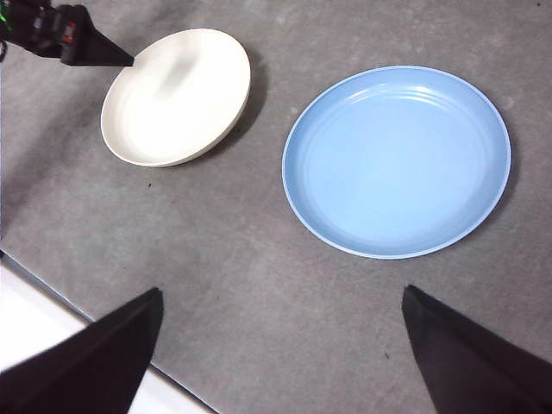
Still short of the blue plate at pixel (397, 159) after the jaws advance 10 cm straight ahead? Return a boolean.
True

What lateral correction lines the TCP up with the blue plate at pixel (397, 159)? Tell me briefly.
Maybe 10.9 cm right.

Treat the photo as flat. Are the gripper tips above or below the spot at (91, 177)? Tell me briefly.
The gripper tips appear below the spot at (91, 177) in the photo.

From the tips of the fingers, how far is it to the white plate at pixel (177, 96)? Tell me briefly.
43.2 cm.

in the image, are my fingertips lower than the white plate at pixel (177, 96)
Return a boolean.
True.

